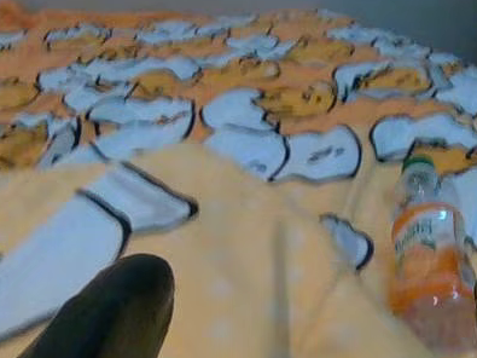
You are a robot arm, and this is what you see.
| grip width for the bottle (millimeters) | 47 |
